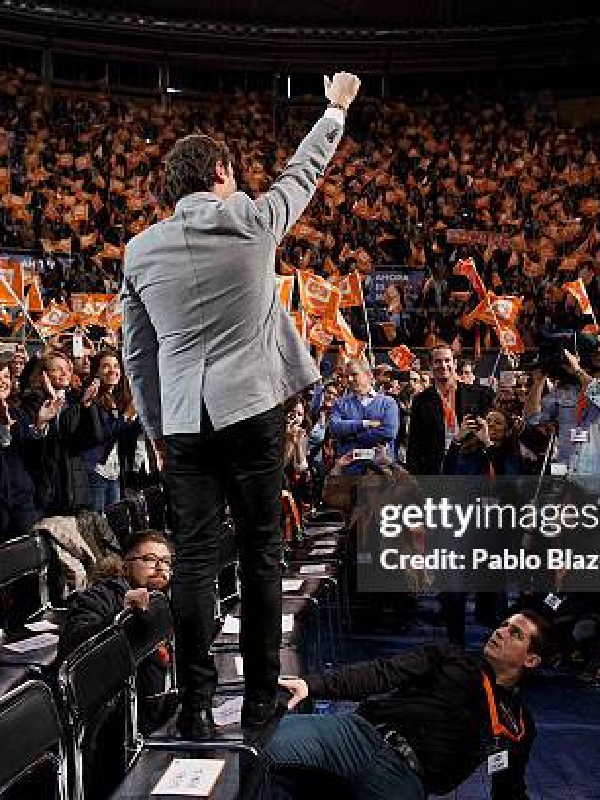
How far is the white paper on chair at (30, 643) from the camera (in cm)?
423.8
